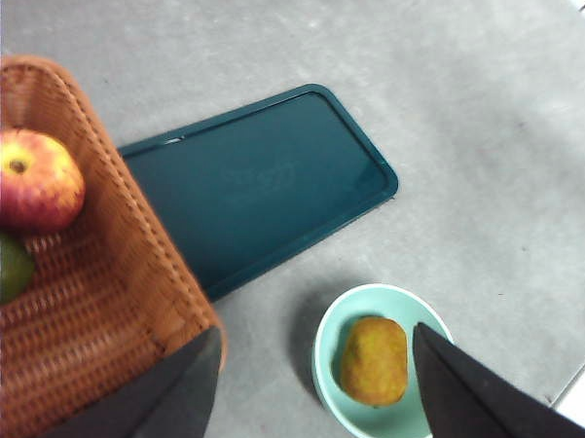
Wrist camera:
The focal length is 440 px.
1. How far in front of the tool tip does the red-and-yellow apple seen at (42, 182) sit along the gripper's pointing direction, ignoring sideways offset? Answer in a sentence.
The approach depth from the fingertips to the red-and-yellow apple seen at (42, 182) is about 18.0 centimetres.
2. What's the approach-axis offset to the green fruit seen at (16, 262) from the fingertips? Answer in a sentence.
Along where the gripper points, the separation between its tips and the green fruit seen at (16, 262) is 15.5 centimetres.
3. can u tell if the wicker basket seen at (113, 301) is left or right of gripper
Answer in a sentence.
Aligning the TCP with the wicker basket seen at (113, 301) requires a shift to the left.
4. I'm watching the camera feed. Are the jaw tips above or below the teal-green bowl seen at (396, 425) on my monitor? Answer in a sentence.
In the 2D image, the jaw tips are above the teal-green bowl seen at (396, 425).
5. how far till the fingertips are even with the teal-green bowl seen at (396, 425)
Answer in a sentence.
In the gripper's forward direction, the gap from the tips to the teal-green bowl seen at (396, 425) measures 16.6 centimetres.
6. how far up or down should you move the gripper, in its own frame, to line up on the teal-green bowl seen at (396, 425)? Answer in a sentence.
The up/down offset of the teal-green bowl seen at (396, 425) from the tool axis, in gripper coordinates, is 19.2 centimetres down.
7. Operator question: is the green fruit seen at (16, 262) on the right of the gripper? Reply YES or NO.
NO
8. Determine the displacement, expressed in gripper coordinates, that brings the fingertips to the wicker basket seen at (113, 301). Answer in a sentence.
Measured from the fingertips in gripper coordinates, the wicker basket seen at (113, 301) lies 15.6 centimetres left, 9.5 centimetres down and 19.0 centimetres forward.
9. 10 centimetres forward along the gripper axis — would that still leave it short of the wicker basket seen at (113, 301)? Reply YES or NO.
YES
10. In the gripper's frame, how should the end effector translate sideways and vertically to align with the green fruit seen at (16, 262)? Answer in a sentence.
To center the green fruit seen at (16, 262) on the tool axis, the gripper moves 19.6 centimetres left and 4.8 centimetres down.
